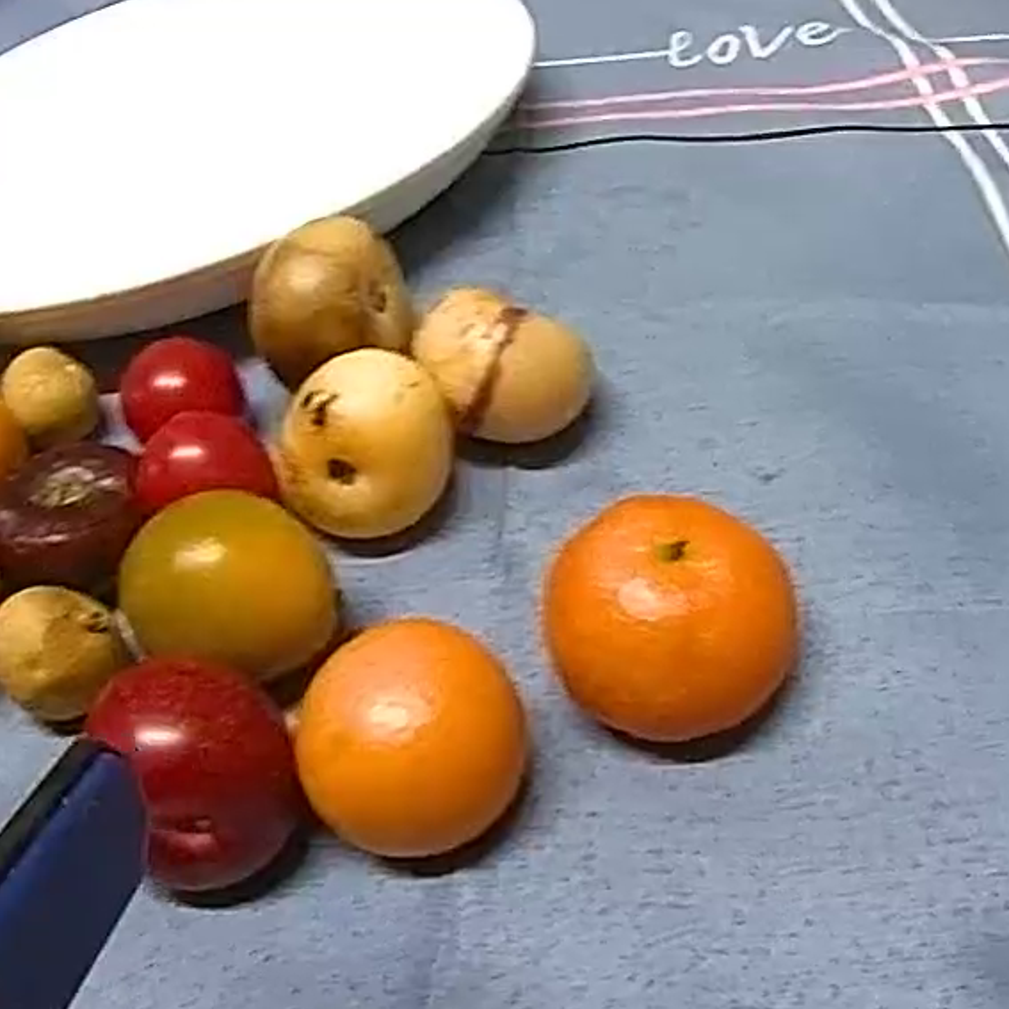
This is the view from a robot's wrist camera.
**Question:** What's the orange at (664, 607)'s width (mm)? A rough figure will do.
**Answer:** 42

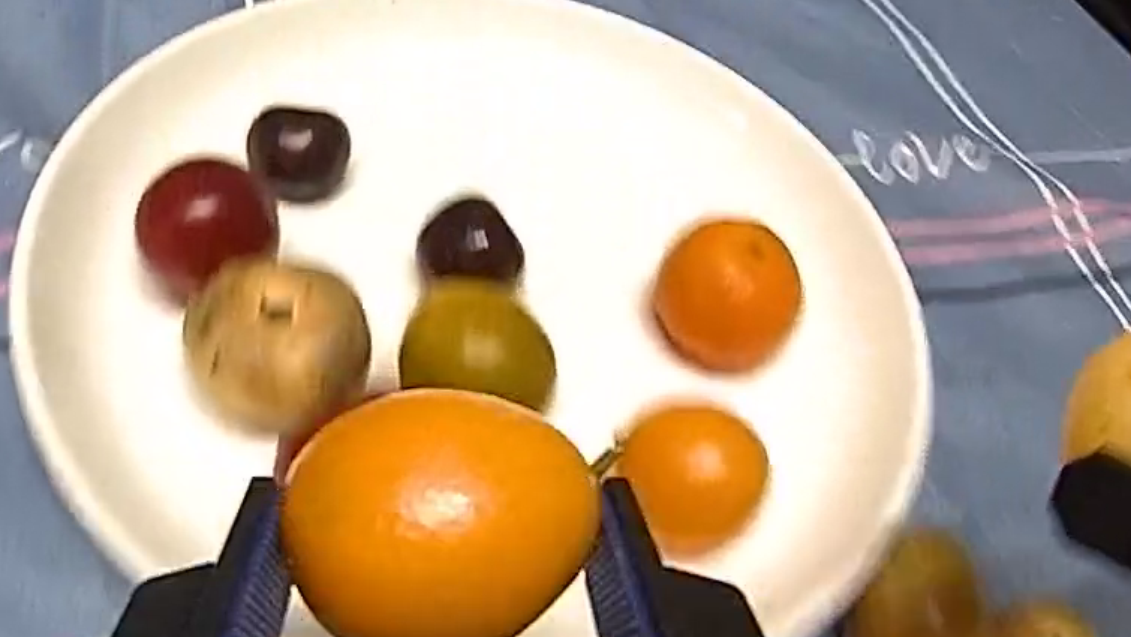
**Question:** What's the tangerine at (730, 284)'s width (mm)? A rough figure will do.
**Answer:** 43

